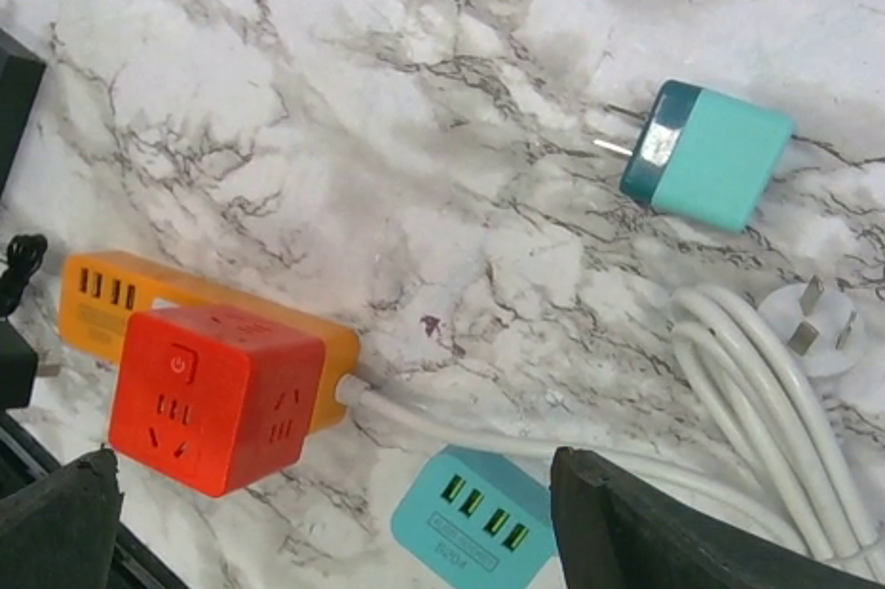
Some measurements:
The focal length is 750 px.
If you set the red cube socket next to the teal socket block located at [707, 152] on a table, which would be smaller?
the teal socket block
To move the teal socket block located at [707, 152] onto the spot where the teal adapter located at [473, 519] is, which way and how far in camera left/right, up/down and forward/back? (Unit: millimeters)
left 71 millimeters / down 134 millimeters / forward 55 millimeters
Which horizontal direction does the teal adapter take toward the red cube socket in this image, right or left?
left
